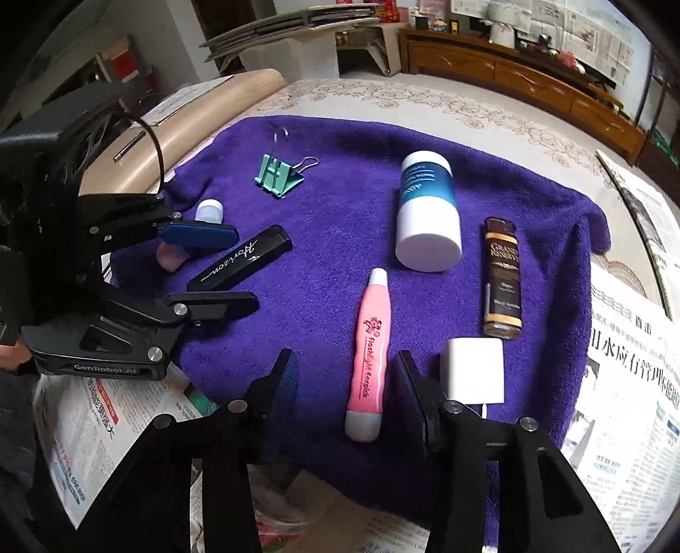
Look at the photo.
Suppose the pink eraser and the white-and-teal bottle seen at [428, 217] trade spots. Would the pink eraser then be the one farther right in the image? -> yes
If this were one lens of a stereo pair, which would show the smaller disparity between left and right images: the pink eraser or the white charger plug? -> the pink eraser
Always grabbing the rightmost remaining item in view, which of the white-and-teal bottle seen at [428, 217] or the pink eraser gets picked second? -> the pink eraser
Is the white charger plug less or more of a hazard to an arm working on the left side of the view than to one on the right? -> less
